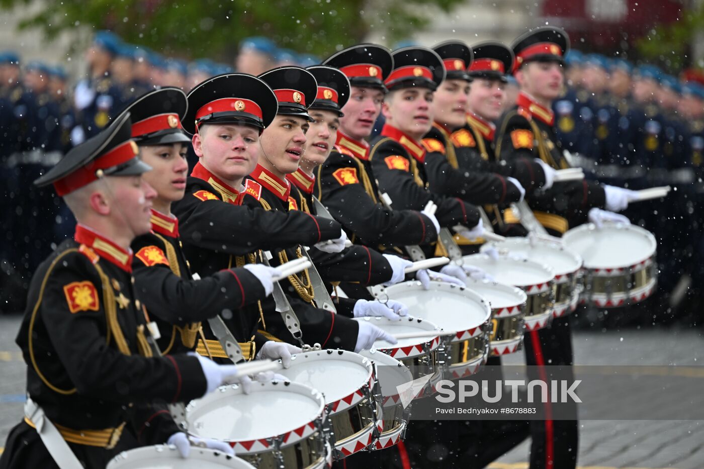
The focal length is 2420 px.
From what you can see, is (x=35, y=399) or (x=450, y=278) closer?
(x=35, y=399)

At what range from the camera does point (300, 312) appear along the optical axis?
10031mm

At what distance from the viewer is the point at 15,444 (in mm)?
7578

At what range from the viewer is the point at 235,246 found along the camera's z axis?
9180mm

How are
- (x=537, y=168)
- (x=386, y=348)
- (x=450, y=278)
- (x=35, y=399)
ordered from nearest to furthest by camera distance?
(x=35, y=399)
(x=386, y=348)
(x=450, y=278)
(x=537, y=168)

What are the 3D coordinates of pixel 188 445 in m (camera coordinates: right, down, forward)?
(-0.49, 0.63, 7.21)

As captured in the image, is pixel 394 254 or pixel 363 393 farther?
pixel 394 254

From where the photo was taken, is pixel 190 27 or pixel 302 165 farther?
pixel 190 27

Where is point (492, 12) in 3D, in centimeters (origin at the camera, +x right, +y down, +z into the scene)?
(346, -547, 5956)

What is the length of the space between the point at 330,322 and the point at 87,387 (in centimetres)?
323

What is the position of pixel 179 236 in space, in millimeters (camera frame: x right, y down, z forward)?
(-640, 7, 8961)

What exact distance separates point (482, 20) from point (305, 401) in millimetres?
52308

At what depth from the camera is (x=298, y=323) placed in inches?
391

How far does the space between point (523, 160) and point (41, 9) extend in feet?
84.4

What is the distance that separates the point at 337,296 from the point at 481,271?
1.95 meters

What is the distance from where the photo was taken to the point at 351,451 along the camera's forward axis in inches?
338

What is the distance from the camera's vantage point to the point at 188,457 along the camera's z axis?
23.6 ft

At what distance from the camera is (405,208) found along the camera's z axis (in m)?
12.9

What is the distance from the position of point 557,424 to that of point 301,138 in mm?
4263

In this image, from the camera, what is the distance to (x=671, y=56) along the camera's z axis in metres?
44.7

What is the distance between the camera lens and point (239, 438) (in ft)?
25.0

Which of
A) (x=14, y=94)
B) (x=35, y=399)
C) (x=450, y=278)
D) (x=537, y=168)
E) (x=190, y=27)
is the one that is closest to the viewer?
(x=35, y=399)

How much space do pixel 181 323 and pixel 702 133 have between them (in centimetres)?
2125
